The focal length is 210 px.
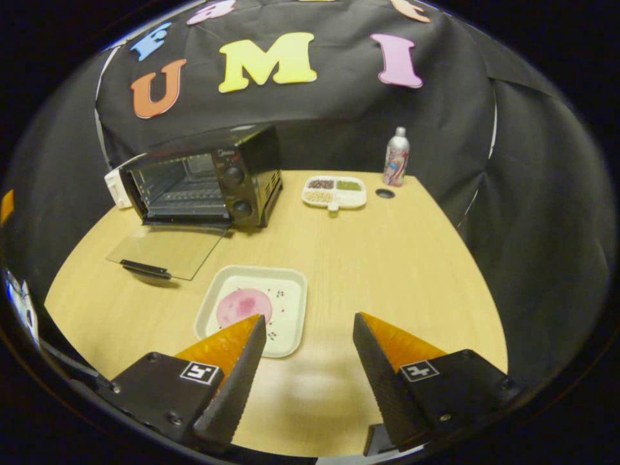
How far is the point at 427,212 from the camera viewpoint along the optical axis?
0.438m

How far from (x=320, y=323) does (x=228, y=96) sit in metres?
0.806

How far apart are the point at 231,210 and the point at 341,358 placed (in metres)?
0.334

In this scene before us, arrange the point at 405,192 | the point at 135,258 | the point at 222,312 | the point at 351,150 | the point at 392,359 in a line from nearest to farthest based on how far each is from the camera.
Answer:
the point at 392,359 < the point at 222,312 < the point at 135,258 < the point at 405,192 < the point at 351,150

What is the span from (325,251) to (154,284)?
1.093 feet

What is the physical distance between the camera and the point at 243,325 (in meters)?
0.119

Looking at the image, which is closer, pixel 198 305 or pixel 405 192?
pixel 198 305

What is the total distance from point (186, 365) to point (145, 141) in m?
1.031

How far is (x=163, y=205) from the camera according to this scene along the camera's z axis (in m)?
0.426

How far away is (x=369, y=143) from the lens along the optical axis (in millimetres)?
636

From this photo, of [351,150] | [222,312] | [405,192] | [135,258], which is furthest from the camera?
[351,150]

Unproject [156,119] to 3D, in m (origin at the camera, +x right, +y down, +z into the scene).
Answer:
(-0.632, -0.544, 0.539)

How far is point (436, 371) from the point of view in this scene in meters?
0.055

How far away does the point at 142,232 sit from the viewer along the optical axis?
0.424 metres

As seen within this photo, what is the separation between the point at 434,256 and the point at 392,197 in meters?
0.226

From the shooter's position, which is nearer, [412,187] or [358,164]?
[412,187]

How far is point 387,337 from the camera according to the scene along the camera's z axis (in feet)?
0.333

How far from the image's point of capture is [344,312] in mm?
255

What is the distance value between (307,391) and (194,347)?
16.8cm

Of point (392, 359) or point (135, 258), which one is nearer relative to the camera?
point (392, 359)

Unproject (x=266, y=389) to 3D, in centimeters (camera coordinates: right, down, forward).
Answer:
(-5.0, 20.7, 16.7)

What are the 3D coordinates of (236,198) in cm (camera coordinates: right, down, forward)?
(-13.4, -7.0, 35.2)

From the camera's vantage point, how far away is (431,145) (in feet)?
1.965
